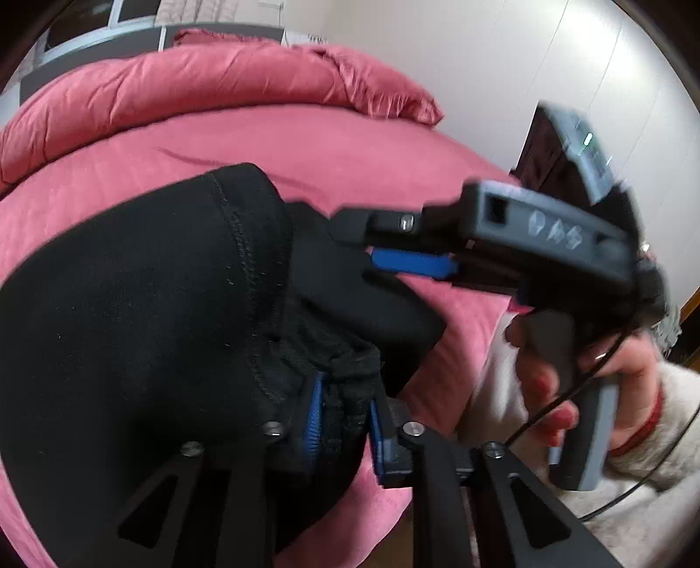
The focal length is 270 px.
Comparing how far the pink bed at [306, 148] and pixel [509, 227] are from the camera, the nearer is pixel [509, 227].
Pixel [558, 344] sits 3.9 inches from the camera.
In the comparison between pixel [462, 341] and pixel [367, 172], the closer to the camera is pixel [462, 341].
The distance from the camera to pixel [477, 382] exceeds that to pixel [151, 275] by 5.8 inches.
The distance between the lens and pixel [285, 466] is 2.6 inches.
The Euclidean distance from the pink bed at [306, 148] to pixel [558, 344] measures 18.6 inches.
